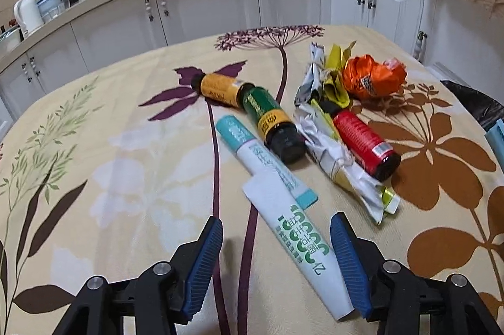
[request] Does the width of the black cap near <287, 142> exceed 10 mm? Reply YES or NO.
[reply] YES
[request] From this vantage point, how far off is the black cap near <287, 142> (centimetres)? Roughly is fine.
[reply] Depth: 15 cm.
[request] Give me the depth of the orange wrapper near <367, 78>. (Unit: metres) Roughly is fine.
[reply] It's about 0.18 m away.
